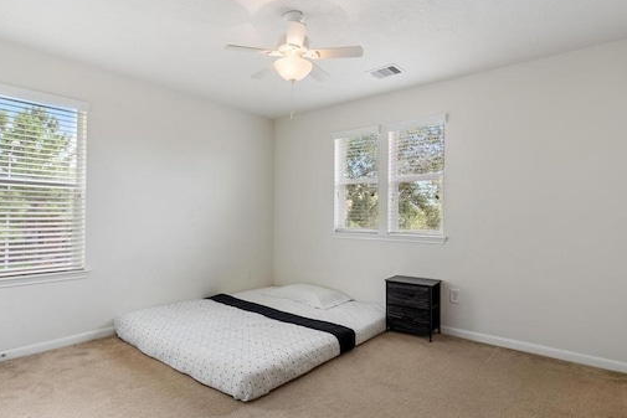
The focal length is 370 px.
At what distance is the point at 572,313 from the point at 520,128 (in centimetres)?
160

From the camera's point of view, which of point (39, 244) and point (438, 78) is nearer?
point (39, 244)

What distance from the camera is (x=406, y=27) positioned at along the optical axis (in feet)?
9.08

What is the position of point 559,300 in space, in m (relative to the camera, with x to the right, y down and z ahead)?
(2.02, 0.76, 3.22)

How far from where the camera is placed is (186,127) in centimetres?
415

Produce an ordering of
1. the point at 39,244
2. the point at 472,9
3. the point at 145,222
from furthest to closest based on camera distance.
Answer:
the point at 145,222, the point at 39,244, the point at 472,9

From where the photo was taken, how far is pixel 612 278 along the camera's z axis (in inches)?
118

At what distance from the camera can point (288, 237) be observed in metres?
5.09

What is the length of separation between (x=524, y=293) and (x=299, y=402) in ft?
7.31

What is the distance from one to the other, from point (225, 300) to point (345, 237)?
1588 millimetres

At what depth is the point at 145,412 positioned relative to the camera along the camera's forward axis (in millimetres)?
2171

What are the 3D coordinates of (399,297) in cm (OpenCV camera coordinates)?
(83, 87, 374)

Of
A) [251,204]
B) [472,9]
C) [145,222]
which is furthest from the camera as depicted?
[251,204]

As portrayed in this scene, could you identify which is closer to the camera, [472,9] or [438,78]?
[472,9]

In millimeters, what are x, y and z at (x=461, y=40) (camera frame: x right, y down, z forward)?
(1119, -1286, 2970)

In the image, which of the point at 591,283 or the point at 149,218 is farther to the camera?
the point at 149,218

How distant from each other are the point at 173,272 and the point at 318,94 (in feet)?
8.32

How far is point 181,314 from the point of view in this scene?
3.58m

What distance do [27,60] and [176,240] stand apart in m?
2.09

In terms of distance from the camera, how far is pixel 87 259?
10.9ft

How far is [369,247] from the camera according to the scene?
4333mm

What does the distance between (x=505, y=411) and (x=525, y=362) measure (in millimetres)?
937

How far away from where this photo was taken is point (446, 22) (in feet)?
8.85
